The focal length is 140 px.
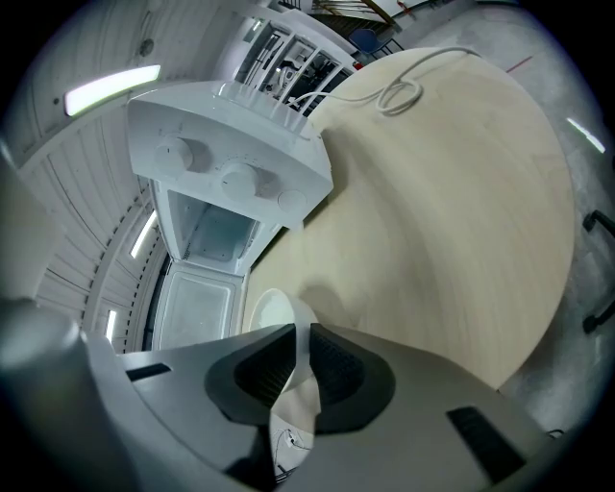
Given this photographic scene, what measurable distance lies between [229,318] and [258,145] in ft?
1.497

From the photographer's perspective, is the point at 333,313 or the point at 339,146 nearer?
the point at 333,313

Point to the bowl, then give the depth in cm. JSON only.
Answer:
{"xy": [263, 312], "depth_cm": 15.3}

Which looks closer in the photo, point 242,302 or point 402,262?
point 402,262

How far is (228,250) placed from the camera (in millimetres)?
479

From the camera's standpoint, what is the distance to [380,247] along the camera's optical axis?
113 mm

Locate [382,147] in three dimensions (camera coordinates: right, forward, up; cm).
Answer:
(8.8, 13.1, 11.9)

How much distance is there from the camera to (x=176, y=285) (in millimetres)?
339

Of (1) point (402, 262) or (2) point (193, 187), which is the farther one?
(2) point (193, 187)

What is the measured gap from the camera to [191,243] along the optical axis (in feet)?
1.327

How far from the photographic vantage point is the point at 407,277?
8.8cm

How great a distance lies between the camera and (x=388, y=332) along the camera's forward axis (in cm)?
8.7

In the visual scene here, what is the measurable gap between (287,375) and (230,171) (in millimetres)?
181

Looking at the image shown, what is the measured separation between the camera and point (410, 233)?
3.66 inches

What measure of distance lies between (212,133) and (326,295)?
0.192 meters

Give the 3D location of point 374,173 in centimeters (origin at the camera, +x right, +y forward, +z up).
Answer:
(7.4, 13.5, 8.5)

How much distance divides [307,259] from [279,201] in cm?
8.6

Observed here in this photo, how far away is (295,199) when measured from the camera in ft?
0.555
